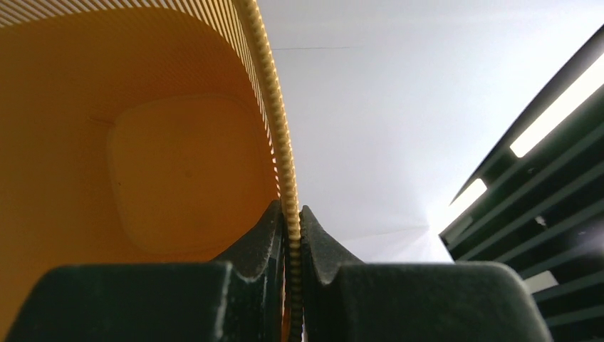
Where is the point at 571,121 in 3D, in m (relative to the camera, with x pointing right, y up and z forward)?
(1.487, 0.284, 1.642)

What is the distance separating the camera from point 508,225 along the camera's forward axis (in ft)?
6.763

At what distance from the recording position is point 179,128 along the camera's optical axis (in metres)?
0.253

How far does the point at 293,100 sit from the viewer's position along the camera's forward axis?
1.857ft

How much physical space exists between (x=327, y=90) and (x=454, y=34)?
0.796 ft

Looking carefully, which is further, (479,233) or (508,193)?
(479,233)

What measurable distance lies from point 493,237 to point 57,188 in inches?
100.88

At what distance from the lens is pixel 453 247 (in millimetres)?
2530

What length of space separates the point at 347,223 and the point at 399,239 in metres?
0.237

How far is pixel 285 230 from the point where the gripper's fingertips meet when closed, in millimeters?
36

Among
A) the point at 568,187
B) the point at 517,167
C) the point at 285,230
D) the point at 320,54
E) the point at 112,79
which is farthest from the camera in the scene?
the point at 517,167

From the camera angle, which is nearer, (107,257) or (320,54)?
(107,257)

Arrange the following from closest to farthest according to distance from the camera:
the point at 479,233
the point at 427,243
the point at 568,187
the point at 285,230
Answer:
the point at 285,230
the point at 427,243
the point at 568,187
the point at 479,233

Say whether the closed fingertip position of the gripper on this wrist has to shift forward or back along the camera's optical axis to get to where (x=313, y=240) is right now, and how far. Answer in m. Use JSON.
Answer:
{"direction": "back", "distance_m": 0.051}

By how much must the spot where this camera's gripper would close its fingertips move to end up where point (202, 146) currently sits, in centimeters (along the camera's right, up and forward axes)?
(-7.6, 4.2, 10.6)

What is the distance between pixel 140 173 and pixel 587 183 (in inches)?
83.82

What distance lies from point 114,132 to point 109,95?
3.5 cm

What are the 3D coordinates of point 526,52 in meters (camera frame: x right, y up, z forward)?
(0.462, 0.244, 0.610)

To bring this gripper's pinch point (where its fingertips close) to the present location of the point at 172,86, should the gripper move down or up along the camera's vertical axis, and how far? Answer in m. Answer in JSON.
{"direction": "up", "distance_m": 0.087}

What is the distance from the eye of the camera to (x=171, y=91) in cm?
24.2

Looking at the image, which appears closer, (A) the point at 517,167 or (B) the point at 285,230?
(B) the point at 285,230

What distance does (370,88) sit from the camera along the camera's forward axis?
0.597 meters

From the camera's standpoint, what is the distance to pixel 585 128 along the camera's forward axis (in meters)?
1.585

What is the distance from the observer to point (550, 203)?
178.3 cm

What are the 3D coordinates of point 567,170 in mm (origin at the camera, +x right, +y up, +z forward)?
(1501, 19, 1684)

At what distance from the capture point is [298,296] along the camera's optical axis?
106mm

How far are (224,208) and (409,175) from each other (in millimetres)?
775
